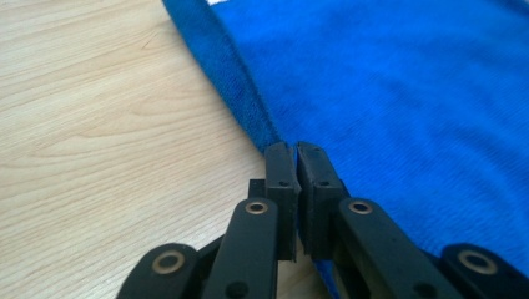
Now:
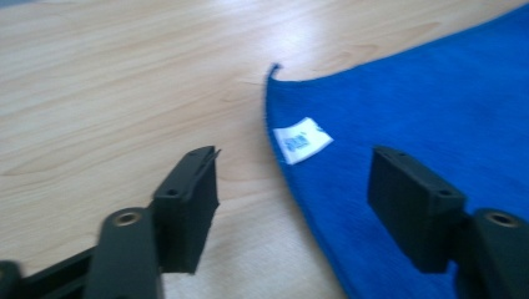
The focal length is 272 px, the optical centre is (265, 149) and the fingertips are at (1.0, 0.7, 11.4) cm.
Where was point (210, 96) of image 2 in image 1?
[130, 45]
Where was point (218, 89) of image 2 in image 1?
[140, 38]
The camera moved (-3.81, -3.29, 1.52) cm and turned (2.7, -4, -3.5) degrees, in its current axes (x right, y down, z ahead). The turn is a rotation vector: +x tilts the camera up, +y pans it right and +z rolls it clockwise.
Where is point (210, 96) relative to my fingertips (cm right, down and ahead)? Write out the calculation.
In image 1: (130, 45)
Lens distortion: small
Without the rotation = (130, 45) rotated by (-2.7, 4, 3.5) degrees = (161, 55)
Parallax in x = 161 - 210 = -49 px
Pixels from centre = 161 - 265 = -104 px
Depth = (focal length * move right - pixels from centre * move ahead) / parallax = (272 * (-3.81) - (-104) * 1.52) / (-49) = (-1036.32 - (-158.08)) / (-49) = -878.24 / (-49) = 17.9 cm
Right of the camera = (x - centre x) * depth / focal length = (210 - 265) * 17.9 / 272 = -3.6 cm
Down from the camera = (y - centre y) * depth / focal length = (96 - 149) * 17.9 / 272 = -3.5 cm
Offset = (right, down, depth) - fingertips = (-3.6, -3.5, 17.9) - (1.0, 0.7, 11.4) = (-4.6, -4.2, 6.5) cm
Is that point where the fingertips would close? no
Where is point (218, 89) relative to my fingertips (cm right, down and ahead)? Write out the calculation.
In image 1: (140, 38)
Lens distortion: small
Without the rotation = (140, 38) rotated by (-2.7, 4, 3.5) degrees = (171, 49)
Parallax in x = 171 - 218 = -47 px
Pixels from centre = 171 - 265 = -94 px
Depth = (focal length * move right - pixels from centre * move ahead) / parallax = (272 * (-3.81) - (-94) * 1.52) / (-47) = (-1036.32 - (-142.88)) / (-47) = -893.44 / (-47) = 19.0 cm
Right of the camera = (x - centre x) * depth / focal length = (218 - 265) * 19.0 / 272 = -3.3 cm
Down from the camera = (y - centre y) * depth / focal length = (89 - 149) * 19.0 / 272 = -4.2 cm
Offset = (right, down, depth) - fingertips = (-3.3, -4.2, 19.0) - (1.0, 0.7, 11.4) = (-4.3, -4.9, 7.6) cm
Is that point where the fingertips would close? no
